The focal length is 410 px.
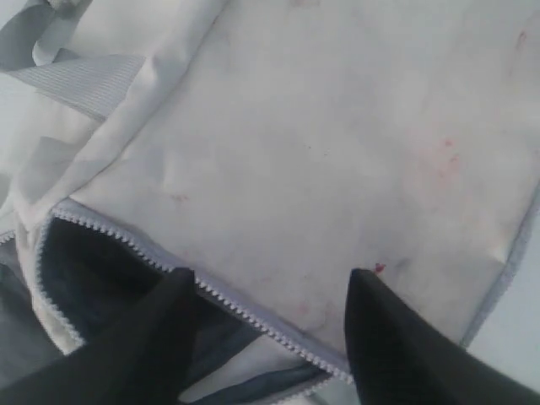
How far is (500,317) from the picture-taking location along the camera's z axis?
13.69 inches

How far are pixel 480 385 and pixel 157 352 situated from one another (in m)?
0.057

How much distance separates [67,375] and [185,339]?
40 mm

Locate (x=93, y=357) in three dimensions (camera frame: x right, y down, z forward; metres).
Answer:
(-0.030, 0.029, 0.071)

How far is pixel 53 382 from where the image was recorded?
0.206 feet

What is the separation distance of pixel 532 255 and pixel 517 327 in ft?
0.202

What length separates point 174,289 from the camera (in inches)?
3.84

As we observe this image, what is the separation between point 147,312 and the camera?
88 millimetres

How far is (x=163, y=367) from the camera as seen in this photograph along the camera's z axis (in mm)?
86

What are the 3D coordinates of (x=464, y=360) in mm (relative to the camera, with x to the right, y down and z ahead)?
(35, 32, 76)

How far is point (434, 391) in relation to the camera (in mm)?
65

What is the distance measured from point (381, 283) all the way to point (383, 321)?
0.70 inches

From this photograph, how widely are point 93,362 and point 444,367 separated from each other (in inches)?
2.33

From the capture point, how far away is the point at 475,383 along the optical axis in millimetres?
67

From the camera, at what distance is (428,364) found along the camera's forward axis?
0.073 m

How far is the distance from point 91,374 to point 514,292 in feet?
1.218

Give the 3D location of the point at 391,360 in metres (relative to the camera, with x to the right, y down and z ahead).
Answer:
(0.025, 0.036, 0.086)

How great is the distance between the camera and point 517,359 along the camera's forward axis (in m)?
0.350
